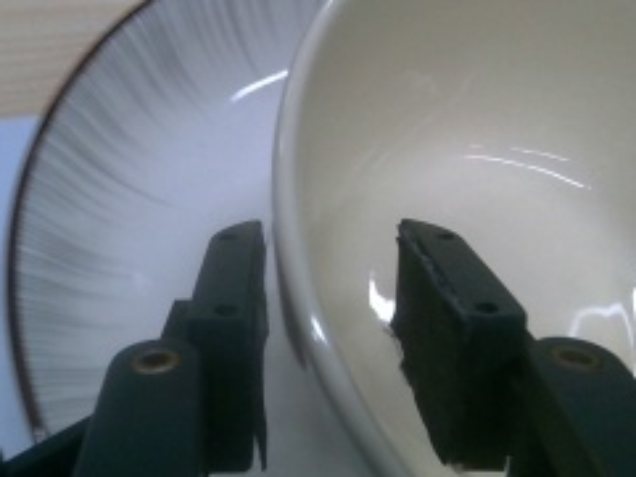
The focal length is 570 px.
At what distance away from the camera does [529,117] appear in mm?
144

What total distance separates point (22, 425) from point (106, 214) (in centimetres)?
4.8

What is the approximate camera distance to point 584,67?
130 mm

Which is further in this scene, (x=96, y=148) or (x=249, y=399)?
(x=96, y=148)

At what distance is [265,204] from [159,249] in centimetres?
3.0

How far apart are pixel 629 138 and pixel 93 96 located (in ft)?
0.406

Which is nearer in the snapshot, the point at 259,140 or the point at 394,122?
the point at 394,122

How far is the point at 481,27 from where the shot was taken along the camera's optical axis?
120mm

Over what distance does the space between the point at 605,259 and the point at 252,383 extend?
0.106 meters

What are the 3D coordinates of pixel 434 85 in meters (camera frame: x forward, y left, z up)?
(0.127, -0.025, 0.034)

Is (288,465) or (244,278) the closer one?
(244,278)

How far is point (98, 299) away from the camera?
0.115 meters

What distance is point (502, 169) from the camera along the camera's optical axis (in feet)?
0.488

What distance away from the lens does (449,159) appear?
145 mm

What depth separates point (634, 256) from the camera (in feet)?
0.470

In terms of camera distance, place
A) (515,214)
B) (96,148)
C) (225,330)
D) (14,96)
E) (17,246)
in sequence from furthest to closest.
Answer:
(14,96), (515,214), (96,148), (17,246), (225,330)

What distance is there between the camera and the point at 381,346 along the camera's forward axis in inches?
4.90

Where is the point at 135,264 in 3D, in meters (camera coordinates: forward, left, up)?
(0.125, 0.041, -0.006)

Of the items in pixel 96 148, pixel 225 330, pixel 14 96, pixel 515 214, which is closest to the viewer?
pixel 225 330

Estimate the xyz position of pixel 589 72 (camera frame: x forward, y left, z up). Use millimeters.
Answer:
(131, -60, 37)

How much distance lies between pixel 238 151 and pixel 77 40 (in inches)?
3.34

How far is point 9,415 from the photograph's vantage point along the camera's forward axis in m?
0.118

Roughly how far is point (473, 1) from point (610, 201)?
0.066m
